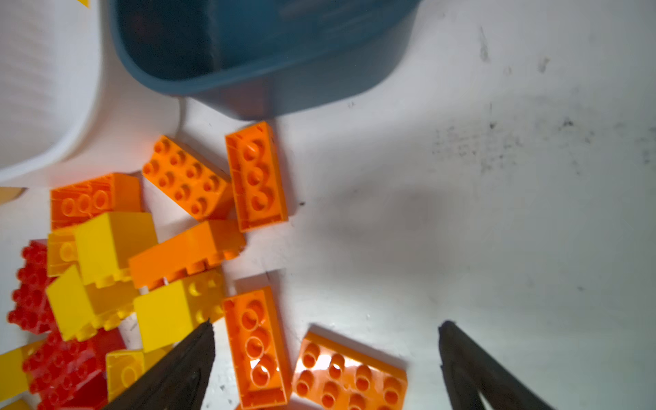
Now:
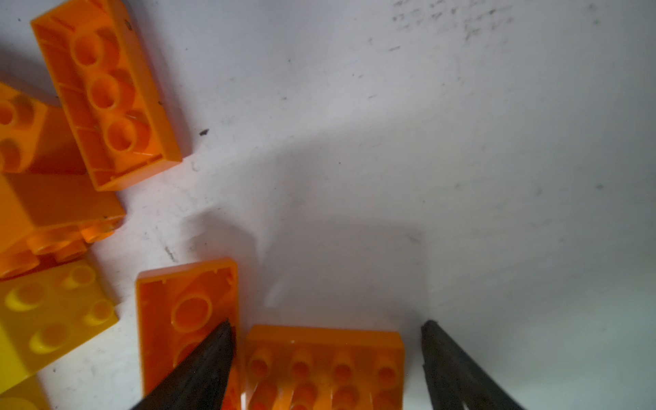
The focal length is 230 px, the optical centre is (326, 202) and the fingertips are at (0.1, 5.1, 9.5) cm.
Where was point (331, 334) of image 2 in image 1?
[359, 356]
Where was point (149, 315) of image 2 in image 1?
[246, 312]
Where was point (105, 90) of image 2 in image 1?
[253, 174]
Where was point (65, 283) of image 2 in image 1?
[209, 283]
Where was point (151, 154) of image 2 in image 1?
[272, 214]
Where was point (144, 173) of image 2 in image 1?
[265, 224]
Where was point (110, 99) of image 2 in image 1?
[256, 180]
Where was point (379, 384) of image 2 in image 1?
[384, 401]
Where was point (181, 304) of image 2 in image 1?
[266, 309]
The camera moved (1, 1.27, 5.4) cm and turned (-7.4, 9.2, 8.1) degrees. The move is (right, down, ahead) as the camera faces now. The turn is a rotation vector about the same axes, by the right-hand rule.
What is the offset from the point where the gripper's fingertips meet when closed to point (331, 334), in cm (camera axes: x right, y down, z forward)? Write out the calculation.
Same point in image 1: (359, 356)
Lens distortion: small, but non-square pixels can throw off triangulation
Depth by eye ≈ 9.7 cm
Right of the camera ≈ 0.2 cm
Down from the camera ≈ 5.2 cm
From the fingertips = (right, down, depth) − fingertips = (0.2, 5.2, 9.7) − (0.1, 5.1, 9.5) = (0.1, 0.1, 0.2) cm
Between the fingers? yes
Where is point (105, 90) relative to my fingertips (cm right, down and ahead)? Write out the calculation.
Same point in image 1: (253, 174)
Lens distortion: small
Without the rotation = (253, 174) rotated by (7.4, -9.2, -8.1) degrees = (202, 155)
Disparity in x = 202 − 105 = 97 px
Pixels from centre = 202 − 326 = -124 px
Depth = (focal length × move right − pixels from centre × move ahead) ÷ disparity = (230 × 1 − (-124) × 5.4) ÷ 97 = (230 − (-669.6)) ÷ 97 = 899.6 ÷ 97 = 9.3 cm
Right of the camera ≈ -8.9 cm
Down from the camera ≈ -4.2 cm
From the fingertips = (right, down, depth) − fingertips = (-8.9, -4.2, 9.3) − (0.1, 5.1, 9.5) = (-9.0, -9.3, -0.2) cm
Between the fingers? no
